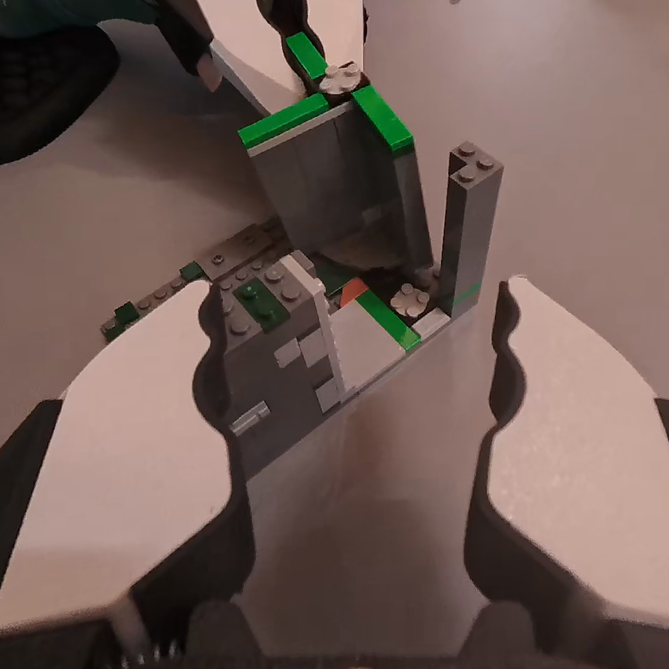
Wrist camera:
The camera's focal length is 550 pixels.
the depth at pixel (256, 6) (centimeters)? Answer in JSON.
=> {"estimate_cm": 21.3}
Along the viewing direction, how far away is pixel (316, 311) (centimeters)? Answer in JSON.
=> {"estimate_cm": 15.6}
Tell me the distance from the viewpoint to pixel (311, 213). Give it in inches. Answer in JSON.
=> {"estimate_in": 8.4}
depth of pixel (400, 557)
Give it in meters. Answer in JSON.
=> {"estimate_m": 0.182}
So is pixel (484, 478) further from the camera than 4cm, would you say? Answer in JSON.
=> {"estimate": true}
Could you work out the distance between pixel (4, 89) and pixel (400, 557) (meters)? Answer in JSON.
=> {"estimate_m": 0.322}
